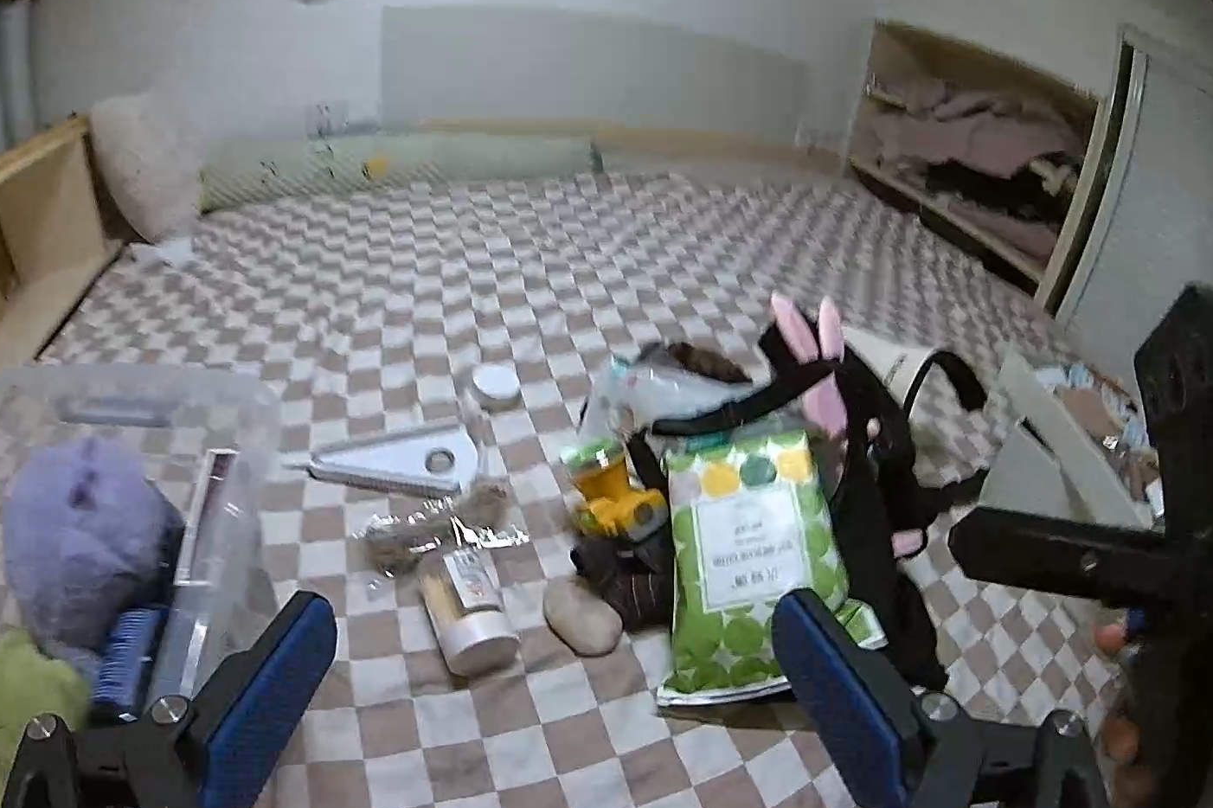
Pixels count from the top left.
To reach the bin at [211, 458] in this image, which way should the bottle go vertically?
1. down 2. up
2. up
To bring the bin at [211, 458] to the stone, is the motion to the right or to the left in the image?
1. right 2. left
1. right
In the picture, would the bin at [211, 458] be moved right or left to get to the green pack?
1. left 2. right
2. right
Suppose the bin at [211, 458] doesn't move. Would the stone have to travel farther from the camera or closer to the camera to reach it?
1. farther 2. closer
2. closer
